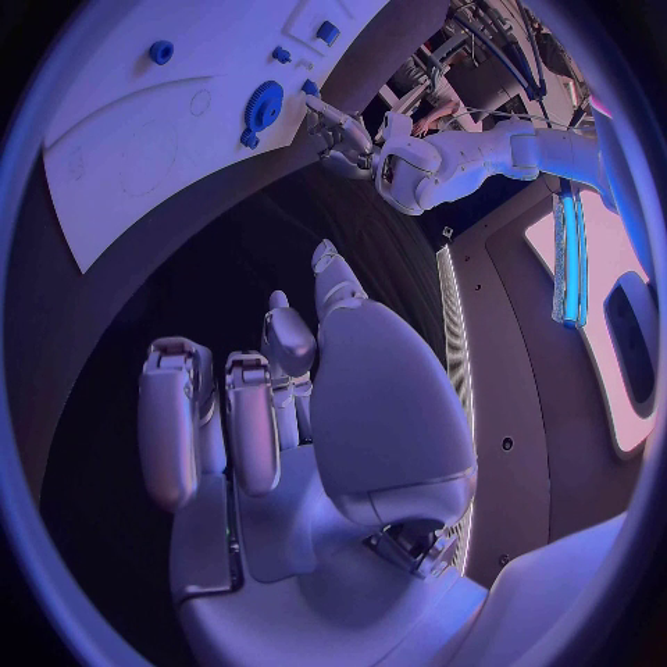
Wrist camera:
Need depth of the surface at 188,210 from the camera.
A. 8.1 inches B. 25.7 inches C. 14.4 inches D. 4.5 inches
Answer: A
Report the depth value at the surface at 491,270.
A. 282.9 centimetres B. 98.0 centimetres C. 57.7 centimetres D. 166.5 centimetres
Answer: D
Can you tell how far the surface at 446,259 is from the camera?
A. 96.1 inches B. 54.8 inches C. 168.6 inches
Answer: A
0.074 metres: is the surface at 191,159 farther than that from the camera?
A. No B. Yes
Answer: B
